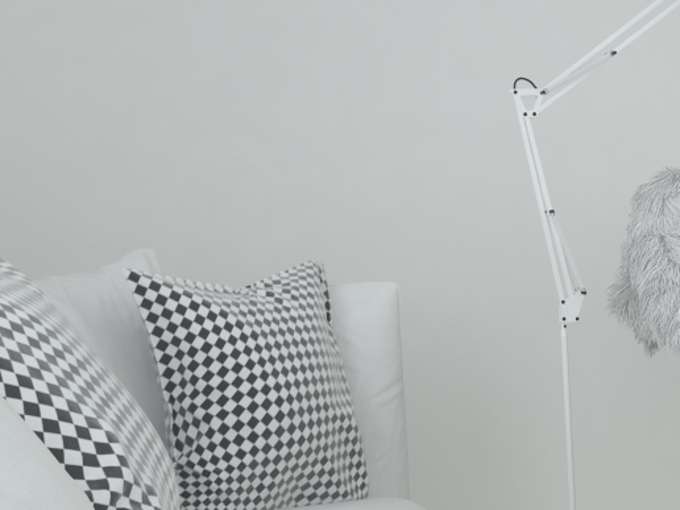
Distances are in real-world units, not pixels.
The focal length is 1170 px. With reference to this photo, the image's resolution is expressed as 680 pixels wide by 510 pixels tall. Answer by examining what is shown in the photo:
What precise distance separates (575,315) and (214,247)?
3.33ft

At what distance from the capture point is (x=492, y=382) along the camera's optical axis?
2875 mm

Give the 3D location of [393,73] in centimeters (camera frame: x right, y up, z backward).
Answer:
(13, 44, -282)

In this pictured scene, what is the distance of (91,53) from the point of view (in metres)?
2.70

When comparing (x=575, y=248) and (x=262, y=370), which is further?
(x=575, y=248)

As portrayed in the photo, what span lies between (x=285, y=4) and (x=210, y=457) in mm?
1356

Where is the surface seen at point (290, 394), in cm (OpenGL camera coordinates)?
(-7, -21, -182)

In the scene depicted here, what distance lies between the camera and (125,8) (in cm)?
271

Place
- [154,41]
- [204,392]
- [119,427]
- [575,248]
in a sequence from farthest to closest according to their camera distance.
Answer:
1. [575,248]
2. [154,41]
3. [204,392]
4. [119,427]

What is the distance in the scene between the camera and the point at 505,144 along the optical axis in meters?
2.87

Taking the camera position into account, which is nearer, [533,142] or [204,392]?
[204,392]

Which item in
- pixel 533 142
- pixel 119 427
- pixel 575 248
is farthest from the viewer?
pixel 575 248

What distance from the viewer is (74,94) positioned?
2695mm

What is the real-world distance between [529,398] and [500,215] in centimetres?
46

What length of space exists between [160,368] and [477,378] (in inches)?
49.6

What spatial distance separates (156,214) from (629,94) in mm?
1214

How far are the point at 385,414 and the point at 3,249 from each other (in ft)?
3.45

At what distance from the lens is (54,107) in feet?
8.82

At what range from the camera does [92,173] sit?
2.71 metres

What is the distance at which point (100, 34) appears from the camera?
8.86ft

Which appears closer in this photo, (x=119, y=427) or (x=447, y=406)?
(x=119, y=427)

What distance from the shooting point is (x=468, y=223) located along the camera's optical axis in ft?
9.37

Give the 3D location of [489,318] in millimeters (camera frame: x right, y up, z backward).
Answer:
(368, -156, -2870)
